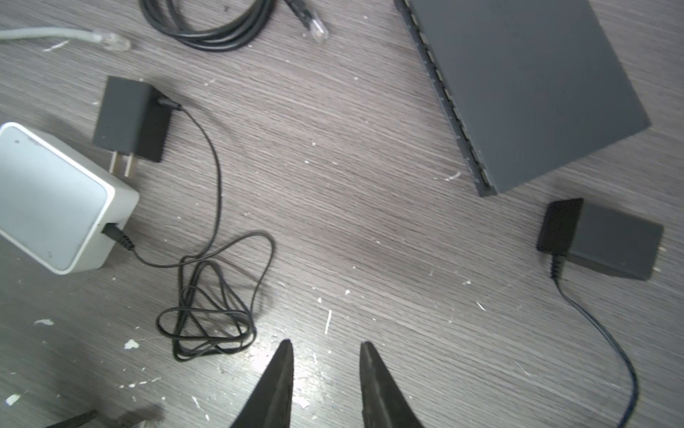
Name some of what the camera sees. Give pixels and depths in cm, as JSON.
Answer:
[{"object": "white box", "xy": [48, 196], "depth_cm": 17.3}, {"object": "black adapter", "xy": [129, 118], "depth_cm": 16.9}]

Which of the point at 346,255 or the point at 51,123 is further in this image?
the point at 51,123

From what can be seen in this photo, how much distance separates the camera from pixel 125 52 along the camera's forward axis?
0.659 feet

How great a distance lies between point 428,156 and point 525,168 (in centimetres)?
5.9

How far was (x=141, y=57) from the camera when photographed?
200 mm

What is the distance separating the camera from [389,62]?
0.611 feet

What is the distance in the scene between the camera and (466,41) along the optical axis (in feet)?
0.521

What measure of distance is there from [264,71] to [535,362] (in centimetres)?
28.4

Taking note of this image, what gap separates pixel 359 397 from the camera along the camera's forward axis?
173 mm

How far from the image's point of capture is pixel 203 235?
7.39 inches

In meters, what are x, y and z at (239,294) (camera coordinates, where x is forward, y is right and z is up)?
(0.183, -0.066, -0.056)

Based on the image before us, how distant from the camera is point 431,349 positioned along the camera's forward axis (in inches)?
6.78

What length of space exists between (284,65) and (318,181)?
0.092 meters

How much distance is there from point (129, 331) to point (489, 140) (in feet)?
0.953

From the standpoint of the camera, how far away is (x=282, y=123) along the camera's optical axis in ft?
0.619

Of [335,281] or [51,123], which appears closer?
[335,281]

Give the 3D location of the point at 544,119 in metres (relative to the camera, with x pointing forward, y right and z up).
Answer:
(0.152, 0.137, 0.057)
